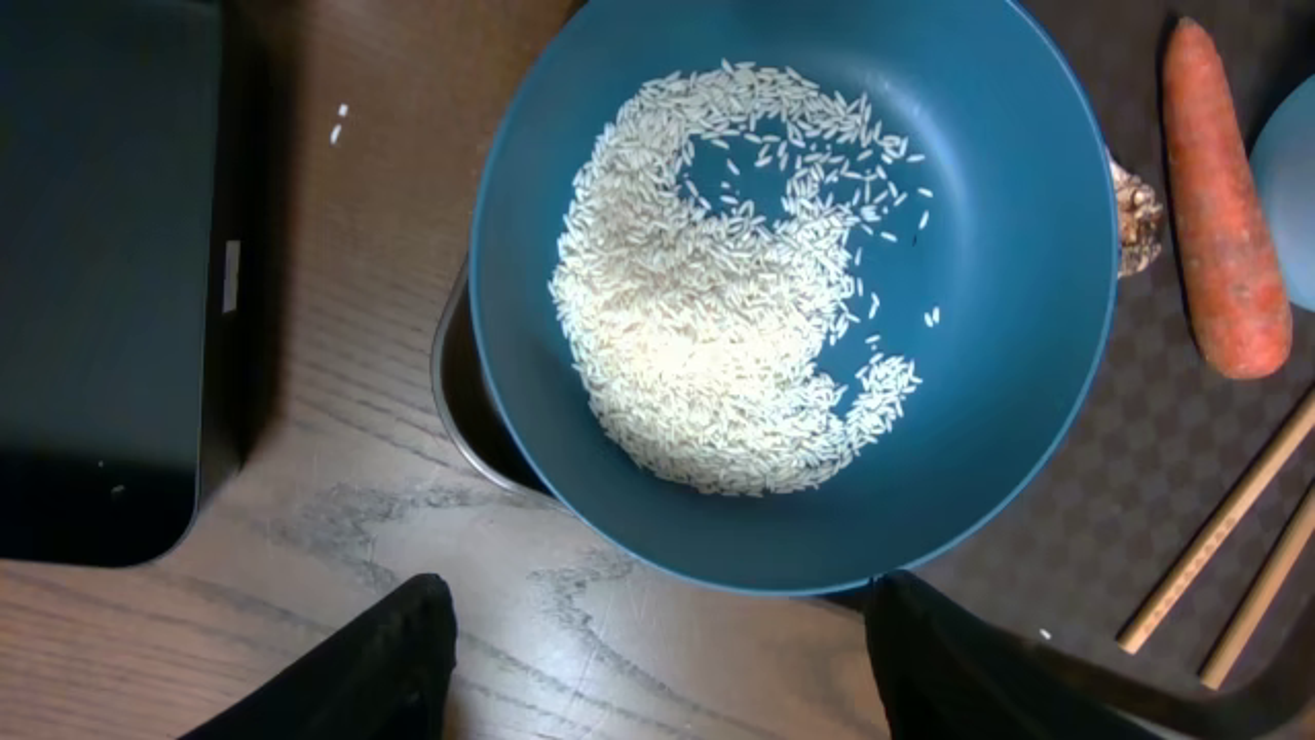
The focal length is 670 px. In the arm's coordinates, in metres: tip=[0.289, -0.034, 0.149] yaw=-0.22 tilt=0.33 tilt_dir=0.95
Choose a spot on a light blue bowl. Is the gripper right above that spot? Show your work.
Light blue bowl: at (956, 64)
Where the gripper would land: (608, 403)
Offset right in the image ~ 0.113 m
Offset up in the image ~ 0.114 m
Image right, in the arm's axes = (cos(yaw), sin(yaw)) = (cos(-0.22), sin(-0.22)) = (0.976, -0.218)
Image up, in the arm's axes = (-sin(yaw), cos(yaw)) = (0.218, 0.976)
Move = offset right * image right + offset up * image up = 0.113 * (0.976, -0.218) + 0.114 * (0.218, 0.976) = (0.135, 0.087) m
Target = tip + move = (0.289, -0.034) + (0.135, 0.087) = (0.424, 0.053) m
Distance to move = sqrt(0.135**2 + 0.087**2) = 0.161 m
Lined up (within 0.02 m)? 0.161 >= 0.02, so no
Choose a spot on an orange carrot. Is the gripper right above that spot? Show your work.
Orange carrot: at (1221, 233)
Where the gripper would land: (608, 403)
Offset right in the image ~ 0.224 m
Offset up in the image ~ 0.062 m
Image right, in the arm's axes = (cos(yaw), sin(yaw)) = (cos(-0.22), sin(-0.22)) = (0.976, -0.218)
Image up, in the arm's axes = (-sin(yaw), cos(yaw)) = (0.218, 0.976)
Move = offset right * image right + offset up * image up = 0.224 * (0.976, -0.218) + 0.062 * (0.218, 0.976) = (0.232, 0.012) m
Target = tip + move = (0.289, -0.034) + (0.232, 0.012) = (0.521, -0.022) m
Distance to move = sqrt(0.232**2 + 0.012**2) = 0.232 m
Lined up (within 0.02 m)? 0.232 >= 0.02, so no
